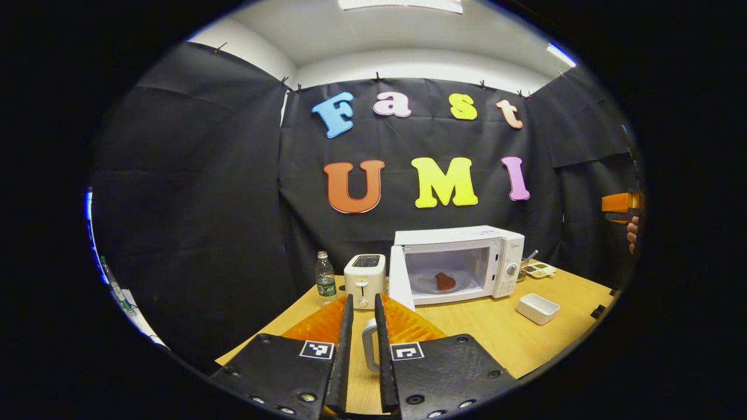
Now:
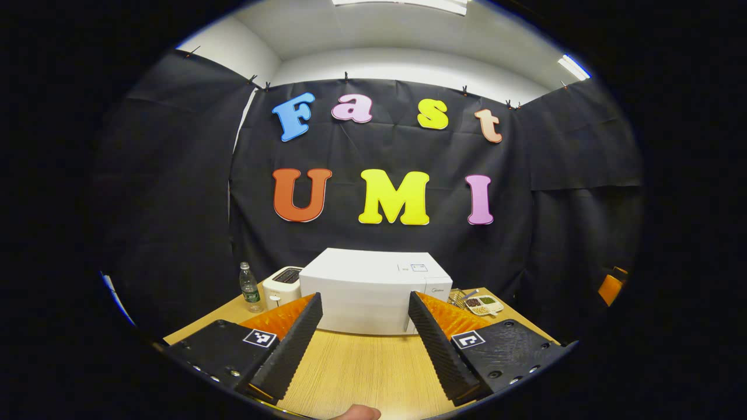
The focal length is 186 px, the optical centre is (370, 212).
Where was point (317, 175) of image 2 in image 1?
[370, 166]
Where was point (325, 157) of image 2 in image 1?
[375, 150]
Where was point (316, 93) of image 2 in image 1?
[352, 92]
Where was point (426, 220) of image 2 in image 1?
[475, 200]
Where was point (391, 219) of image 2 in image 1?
[445, 202]
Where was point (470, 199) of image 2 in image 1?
[508, 178]
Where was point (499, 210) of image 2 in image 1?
[532, 187]
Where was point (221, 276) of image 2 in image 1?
[277, 277]
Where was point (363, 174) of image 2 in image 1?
[413, 162]
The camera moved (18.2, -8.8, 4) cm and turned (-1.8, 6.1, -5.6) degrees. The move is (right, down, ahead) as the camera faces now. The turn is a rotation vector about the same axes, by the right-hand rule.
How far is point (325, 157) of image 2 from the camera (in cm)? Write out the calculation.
In image 1: (375, 150)
Lens distortion: too large to triangulate
Depth by eye ≈ 84.3 cm
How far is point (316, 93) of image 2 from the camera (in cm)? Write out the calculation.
In image 1: (352, 92)
Lens distortion: too large to triangulate
Depth by eye ≈ 82.0 cm
